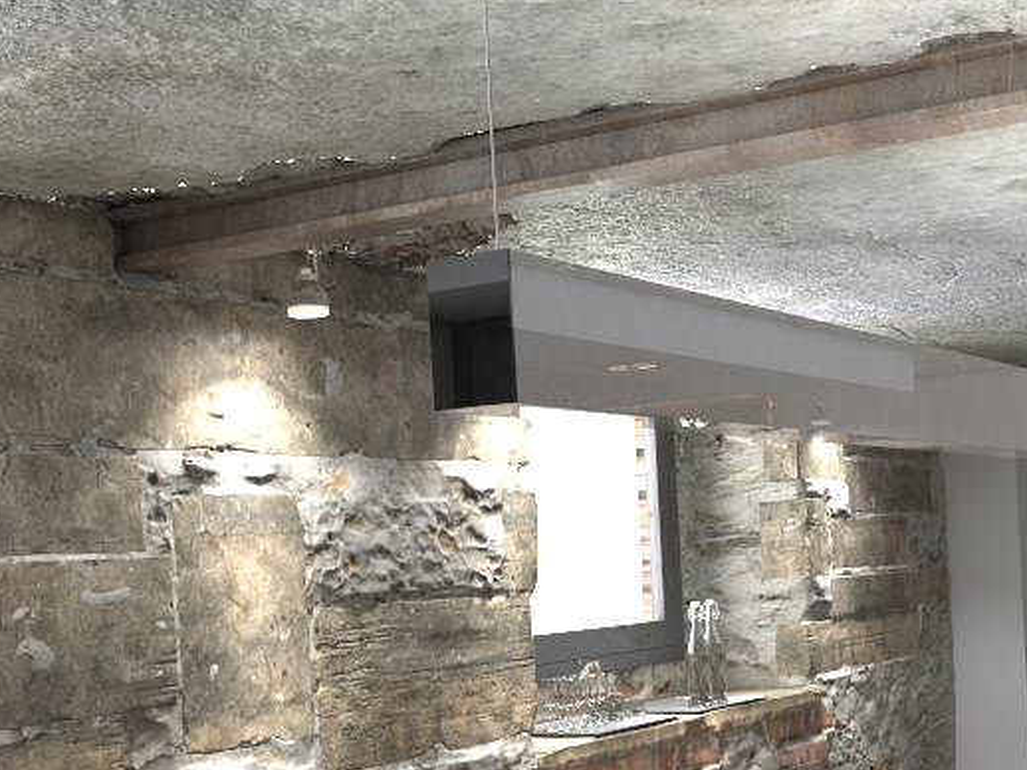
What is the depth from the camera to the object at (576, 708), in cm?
454.3
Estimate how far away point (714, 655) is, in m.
5.096
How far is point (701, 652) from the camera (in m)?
5.016
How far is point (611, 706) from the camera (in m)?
4.696
